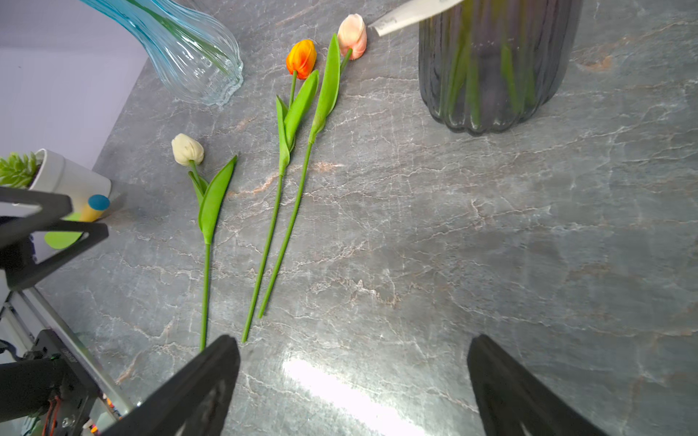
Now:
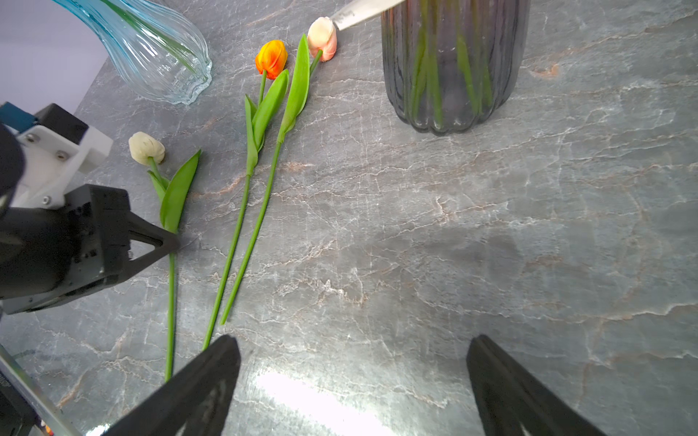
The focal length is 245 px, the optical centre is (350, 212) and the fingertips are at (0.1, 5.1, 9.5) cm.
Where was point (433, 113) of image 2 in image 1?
[471, 113]
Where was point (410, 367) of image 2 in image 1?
[444, 370]
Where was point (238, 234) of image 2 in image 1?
[272, 232]
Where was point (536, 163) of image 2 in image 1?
[583, 165]
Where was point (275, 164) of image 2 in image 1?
[307, 164]
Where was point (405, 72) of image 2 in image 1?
[442, 71]
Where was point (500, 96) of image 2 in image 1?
[545, 94]
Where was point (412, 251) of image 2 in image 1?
[446, 254]
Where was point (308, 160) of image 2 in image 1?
[339, 161]
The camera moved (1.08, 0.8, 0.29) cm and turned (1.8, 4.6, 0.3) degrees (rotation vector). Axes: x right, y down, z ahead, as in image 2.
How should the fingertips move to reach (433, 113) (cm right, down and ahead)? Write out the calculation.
Same point in image 1: (471, 113)
Lens distortion: small, but non-square pixels can throw off triangulation
Estimated depth ≈ 18.4 cm
Right of the camera ≈ 6.2 cm
Down from the camera ≈ -6.9 cm
Offset = (right, down, depth) − fingertips = (6.2, -6.9, 18.4) − (0.1, 5.1, 9.5) = (6.1, -12.0, 8.9) cm
Would closing now pinch that exact spot? no
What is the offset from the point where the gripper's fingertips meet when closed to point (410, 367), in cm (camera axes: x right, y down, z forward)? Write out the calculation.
Same point in image 1: (444, 370)
Lens distortion: small
Without the rotation = (444, 370) rotated by (-1.8, -4.6, -0.3) degrees = (425, 376)
Shift in x = 425 − 410 = 15 px
Pixels from centre = 425 − 350 = 75 px
Depth = (focal length × move right − pixels from centre × move ahead) ÷ shift = (245 × 1.08 − 75 × 0.29) ÷ 15 = (264.6 − 21.75) ÷ 15 = 242.85 ÷ 15 = 16.2 cm
Right of the camera ≈ 3.9 cm
Down from the camera ≈ 9.6 cm
Offset = (right, down, depth) − fingertips = (3.9, 9.6, 16.2) − (0.1, 5.1, 9.5) = (3.8, 4.5, 6.7) cm
Would closing now pinch that exact spot? no
